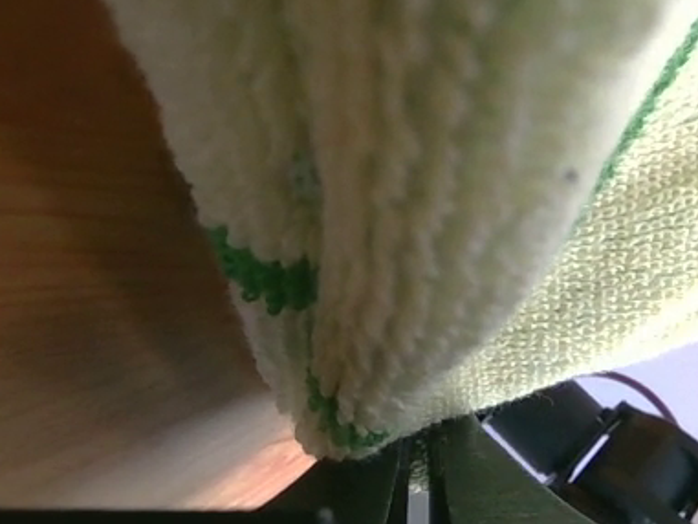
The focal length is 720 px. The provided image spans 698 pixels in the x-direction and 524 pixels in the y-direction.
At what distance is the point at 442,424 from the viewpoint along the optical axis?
104 millimetres

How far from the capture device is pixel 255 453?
0.135m

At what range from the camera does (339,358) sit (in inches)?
3.27

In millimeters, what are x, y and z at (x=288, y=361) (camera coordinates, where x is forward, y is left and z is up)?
(86, 7, -12)

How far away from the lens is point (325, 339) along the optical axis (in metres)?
0.081

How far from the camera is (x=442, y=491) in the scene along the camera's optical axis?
8.1 cm

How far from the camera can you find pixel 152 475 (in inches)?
3.94

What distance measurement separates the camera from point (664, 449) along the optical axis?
16.53 inches

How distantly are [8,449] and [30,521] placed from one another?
3.5 cm

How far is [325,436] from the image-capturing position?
9.6 cm

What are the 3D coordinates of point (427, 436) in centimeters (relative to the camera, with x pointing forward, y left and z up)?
(10.1, -1.1, -2.5)

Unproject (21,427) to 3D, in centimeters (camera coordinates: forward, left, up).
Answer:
(6.5, 2.9, -1.5)

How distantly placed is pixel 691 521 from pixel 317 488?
15.77 inches

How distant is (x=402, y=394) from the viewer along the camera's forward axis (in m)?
0.086
